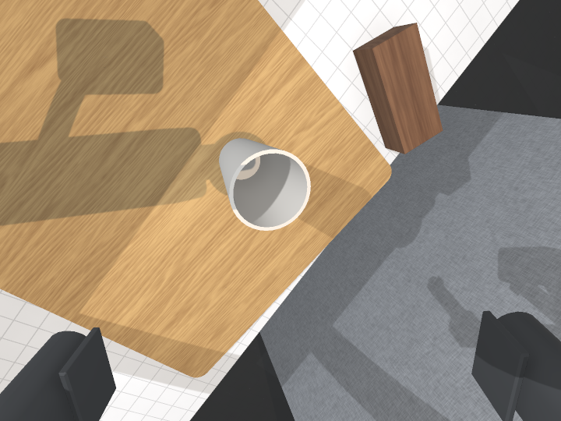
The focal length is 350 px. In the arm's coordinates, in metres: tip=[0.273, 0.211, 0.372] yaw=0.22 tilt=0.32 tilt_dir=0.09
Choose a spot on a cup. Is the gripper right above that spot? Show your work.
Cup: pixel (263, 184)
Spot straight below the gripper: (193, 149)
Error right in the image ≈ 0.060 m
Error up in the image ≈ -0.035 m
Image right, in the arm's axes = (cos(yaw), sin(yaw)) = (cos(0.22), sin(0.22)) = (0.976, 0.218)
Image up, in the arm's axes = (-sin(yaw), cos(yaw)) = (-0.218, 0.976)
Move = error right * image right + error up * image up = 0.060 * (0.976, 0.218) + (-0.035) * (-0.218, 0.976) = (0.066, -0.021) m
New position = tip + move = (0.273, 0.211) + (0.066, -0.021) = (0.339, 0.190) m
Distance to move = sqrt(0.066^2 + (-0.021)^2) = 0.069 m
Lined up (within 0.02 m)? 0.069 >= 0.02, so no
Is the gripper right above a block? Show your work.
Block: pixel (400, 87)
Spot straight below the gripper: (193, 149)
Error right in the image ≈ 0.210 m
Error up in the image ≈ 0.045 m
Image right, in the arm's axes = (cos(yaw), sin(yaw)) = (cos(0.22), sin(0.22)) = (0.976, 0.218)
Image up, in the arm's axes = (-sin(yaw), cos(yaw)) = (-0.218, 0.976)
Move = error right * image right + error up * image up = 0.210 * (0.976, 0.218) + 0.045 * (-0.218, 0.976) = (0.195, 0.090) m
New position = tip + move = (0.273, 0.211) + (0.195, 0.090) = (0.468, 0.301) m
Distance to move = sqrt(0.195^2 + 0.090^2) = 0.215 m
Lined up (within 0.02 m)? 0.215 >= 0.02, so no
